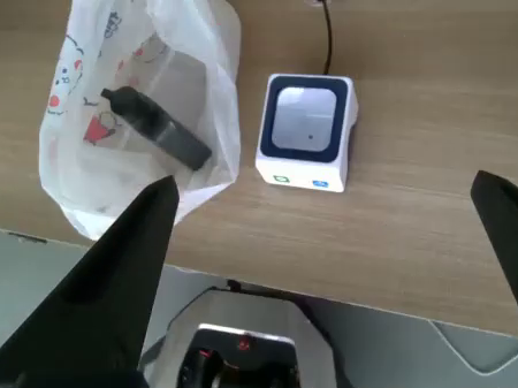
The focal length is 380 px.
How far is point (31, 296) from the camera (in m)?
1.337
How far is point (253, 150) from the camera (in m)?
0.465
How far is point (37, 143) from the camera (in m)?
0.545
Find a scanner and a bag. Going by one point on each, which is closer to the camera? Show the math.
Scanner: at (306, 130), depth ≈ 39.1 cm
Bag: at (203, 46), depth ≈ 43.6 cm
Compare the depths: 39.1 < 43.6
Answer: scanner
